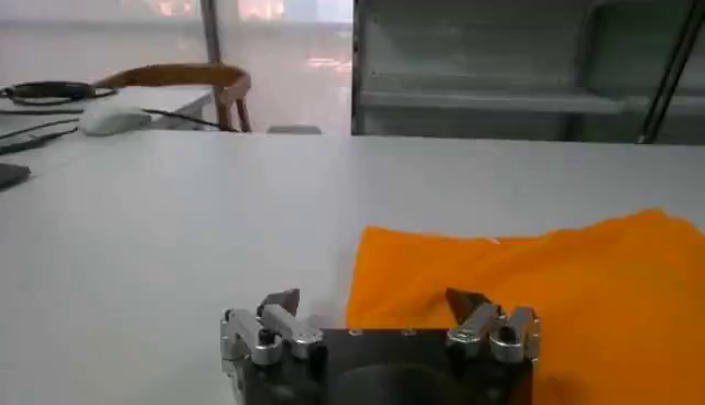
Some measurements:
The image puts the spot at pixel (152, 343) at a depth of 0.209m.
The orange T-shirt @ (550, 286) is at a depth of 0.256m.
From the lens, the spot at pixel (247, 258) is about 0.287m away.
